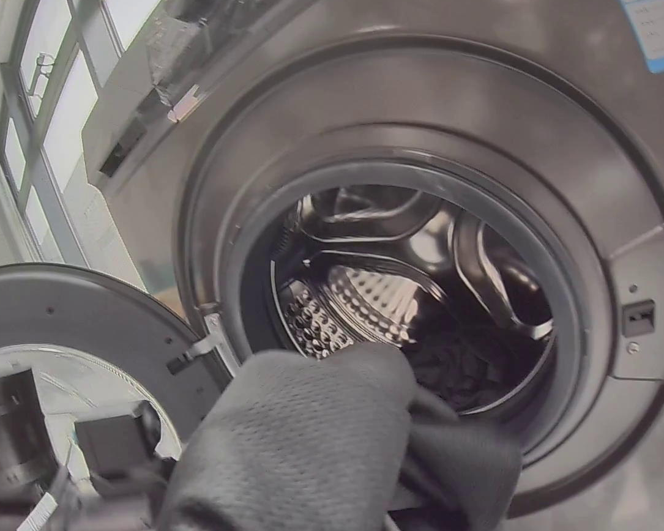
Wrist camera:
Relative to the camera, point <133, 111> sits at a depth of 0.255 meters.
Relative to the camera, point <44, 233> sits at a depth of 2.150 meters.
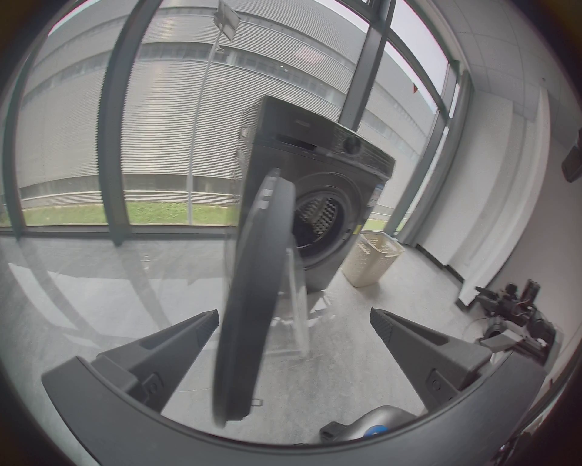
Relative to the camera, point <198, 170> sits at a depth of 0.855 meters.
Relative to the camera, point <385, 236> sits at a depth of 1.182 meters.
